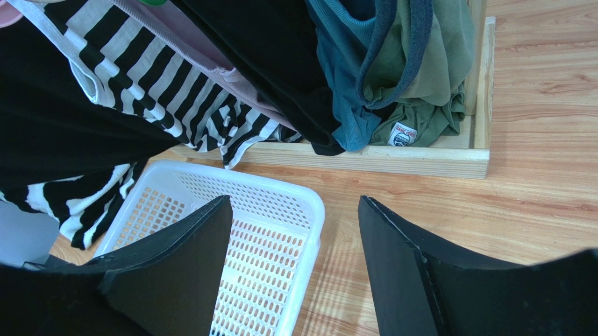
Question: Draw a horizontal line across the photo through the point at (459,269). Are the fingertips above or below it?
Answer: In the photo, the fingertips are above the point at (459,269).

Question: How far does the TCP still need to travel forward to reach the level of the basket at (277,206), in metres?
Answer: 0.145 m forward.

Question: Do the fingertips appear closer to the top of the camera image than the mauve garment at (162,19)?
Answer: No.

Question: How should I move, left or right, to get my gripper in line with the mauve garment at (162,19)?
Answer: Left, that's it.

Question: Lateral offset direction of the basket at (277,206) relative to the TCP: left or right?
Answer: Easy: left.

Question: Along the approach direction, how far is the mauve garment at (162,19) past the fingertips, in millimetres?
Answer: Approx. 191 mm.

